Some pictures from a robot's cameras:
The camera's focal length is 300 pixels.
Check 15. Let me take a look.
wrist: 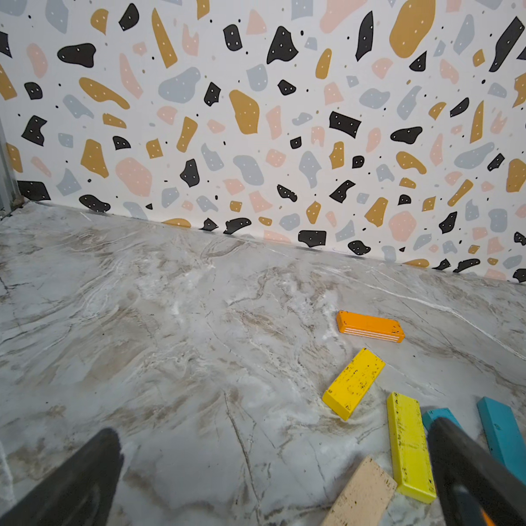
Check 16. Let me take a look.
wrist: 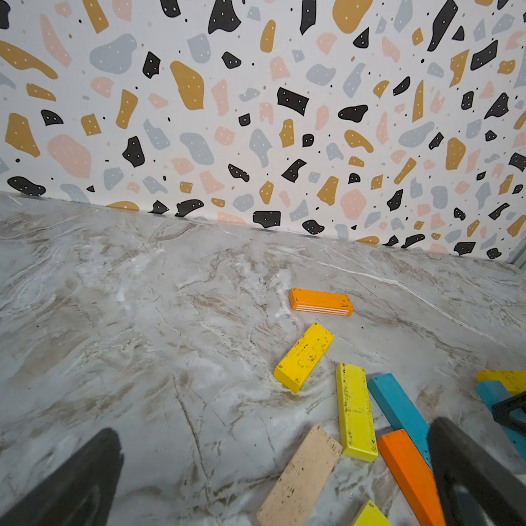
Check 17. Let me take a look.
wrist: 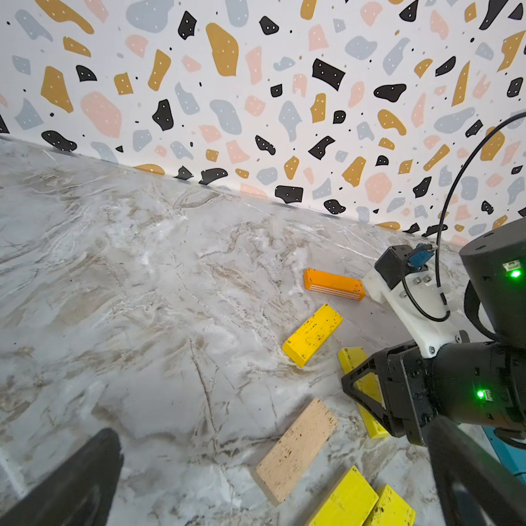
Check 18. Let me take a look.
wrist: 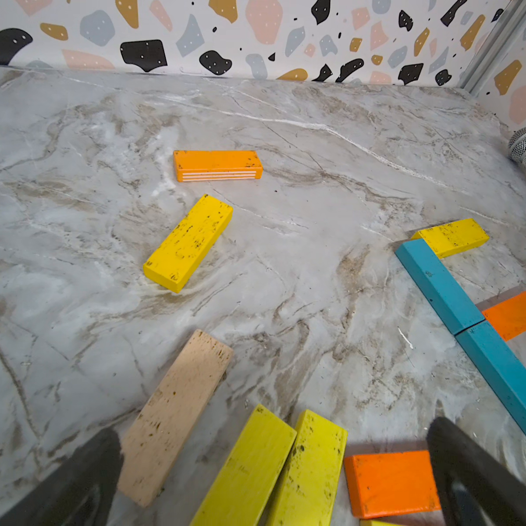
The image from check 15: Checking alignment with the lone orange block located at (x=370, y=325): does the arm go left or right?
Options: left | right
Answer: right
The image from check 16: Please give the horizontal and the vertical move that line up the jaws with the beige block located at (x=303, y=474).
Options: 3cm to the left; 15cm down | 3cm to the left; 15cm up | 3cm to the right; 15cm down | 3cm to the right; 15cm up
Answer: 3cm to the right; 15cm down
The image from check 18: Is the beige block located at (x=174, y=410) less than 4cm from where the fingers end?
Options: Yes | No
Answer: No
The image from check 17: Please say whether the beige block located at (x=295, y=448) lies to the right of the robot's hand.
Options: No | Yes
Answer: Yes
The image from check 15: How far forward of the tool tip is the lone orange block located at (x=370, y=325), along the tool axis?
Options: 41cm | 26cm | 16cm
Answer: 26cm
